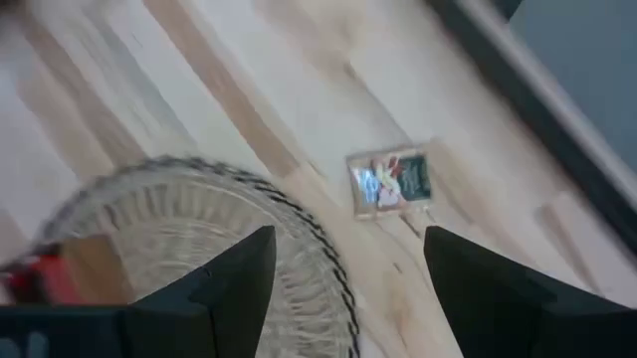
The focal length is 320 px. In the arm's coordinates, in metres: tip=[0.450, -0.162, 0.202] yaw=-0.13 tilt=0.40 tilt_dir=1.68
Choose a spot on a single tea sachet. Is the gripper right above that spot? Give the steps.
Single tea sachet: at (390, 179)
Spot straight below the gripper: (352, 206)
Error right in the image ≈ 0.039 m
Error up in the image ≈ 0.027 m
Image right, in the arm's axes = (cos(yaw), sin(yaw)) = (cos(-0.13), sin(-0.13)) = (0.992, -0.130)
Image up, in the arm's axes = (-sin(yaw), cos(yaw)) = (0.130, 0.992)
Move = error right · image right + error up · image up = 0.039 · (0.992, -0.130) + 0.027 · (0.130, 0.992) = (0.042, 0.022) m
Goal = tip + move = (0.450, -0.162) + (0.042, 0.022) = (0.492, -0.140) m
Length of the move = √(0.042² + 0.022²) = 0.047 m
Lined up (within 0.02 m)? 0.047 ≥ 0.02, so no
